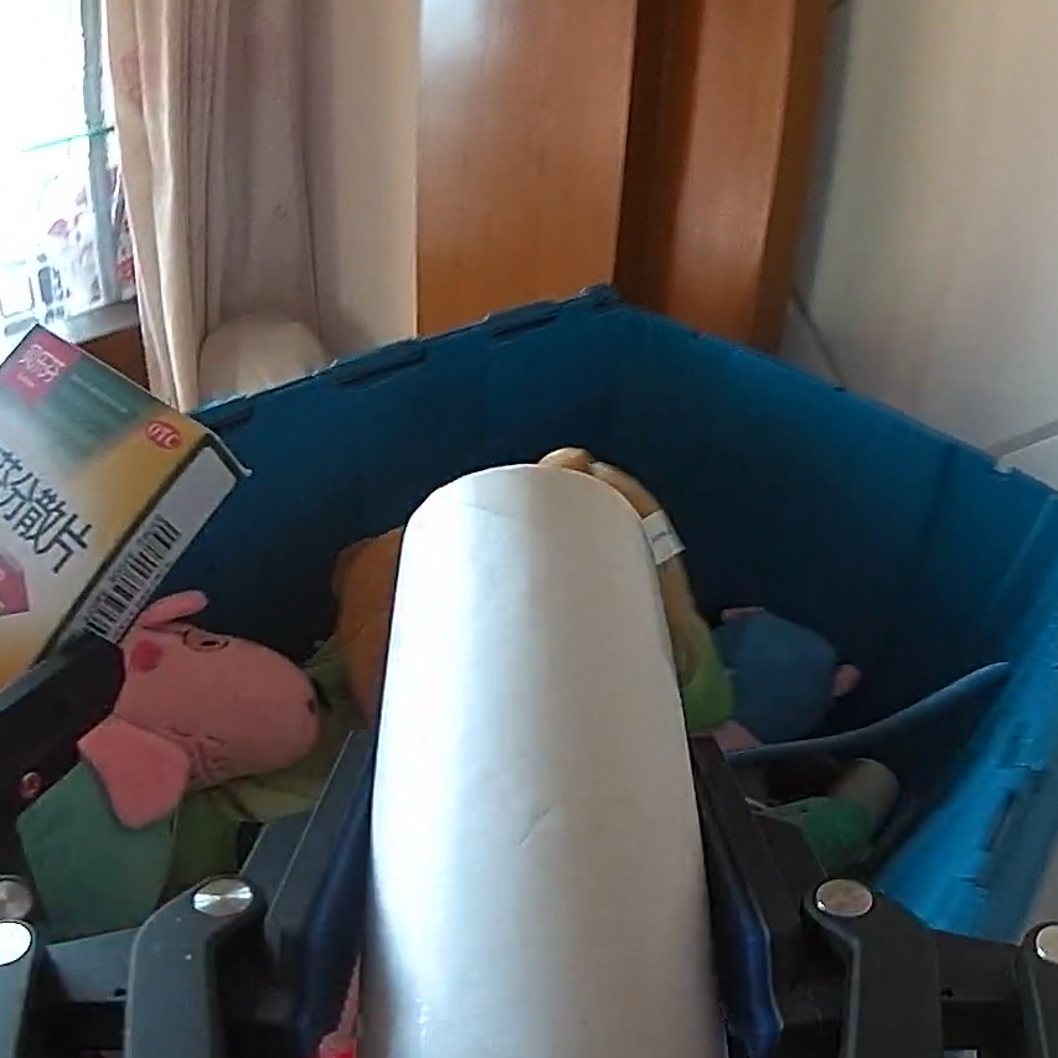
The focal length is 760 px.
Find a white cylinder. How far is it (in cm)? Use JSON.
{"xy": [541, 811], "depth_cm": 8.6}
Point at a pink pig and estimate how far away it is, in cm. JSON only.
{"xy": [206, 700], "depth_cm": 30.5}
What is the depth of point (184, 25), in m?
0.84
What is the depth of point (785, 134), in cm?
50.6
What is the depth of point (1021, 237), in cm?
47.3
